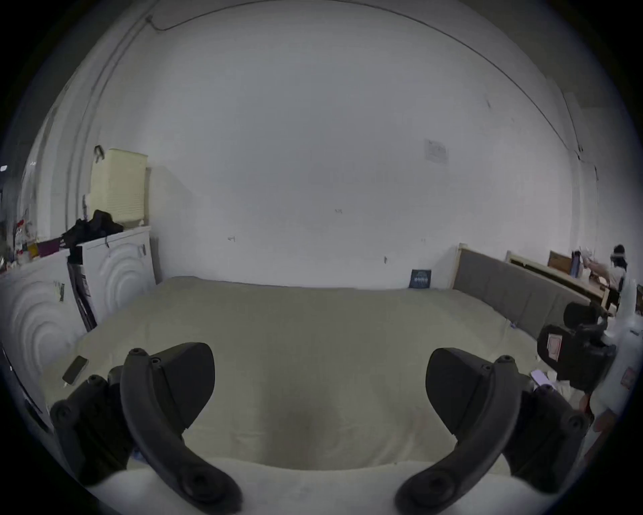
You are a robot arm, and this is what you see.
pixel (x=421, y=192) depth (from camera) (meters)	1.116
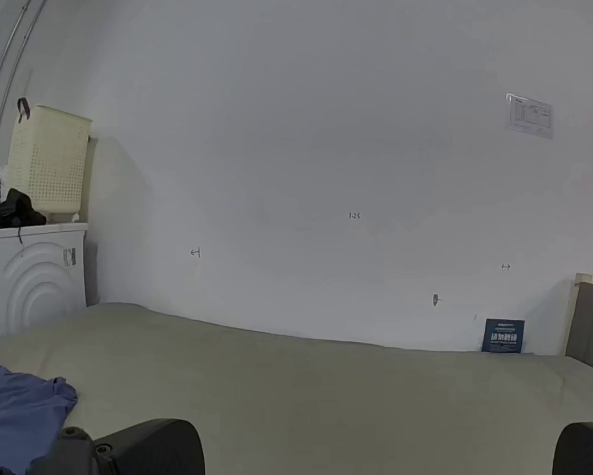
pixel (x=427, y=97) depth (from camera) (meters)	1.082
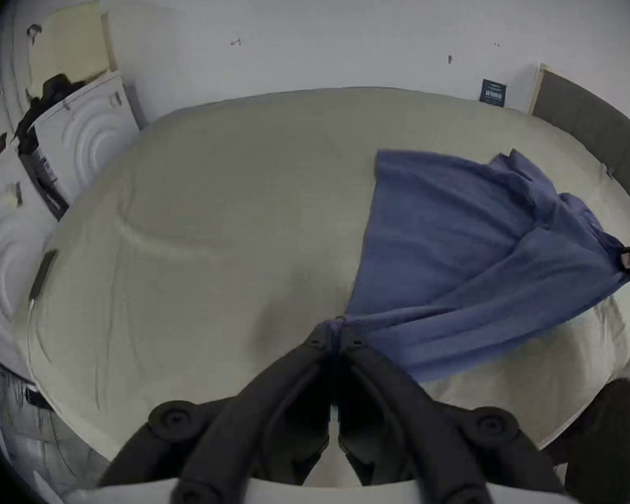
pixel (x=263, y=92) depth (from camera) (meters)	0.869
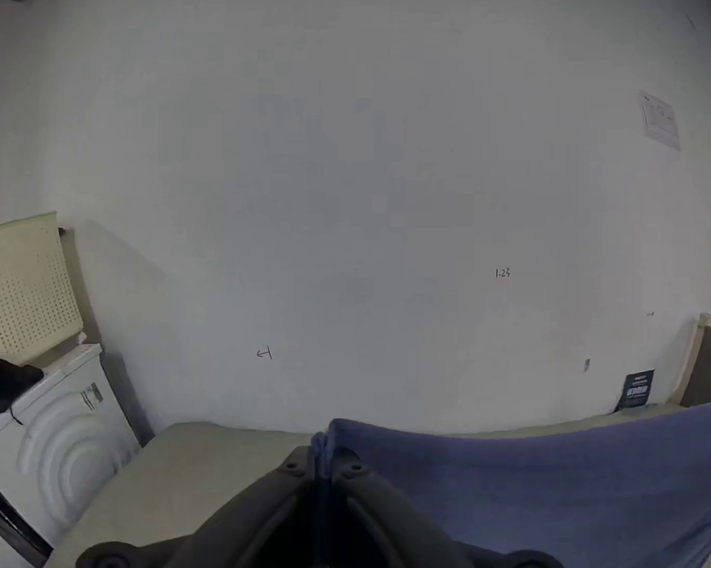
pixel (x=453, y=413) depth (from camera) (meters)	0.787
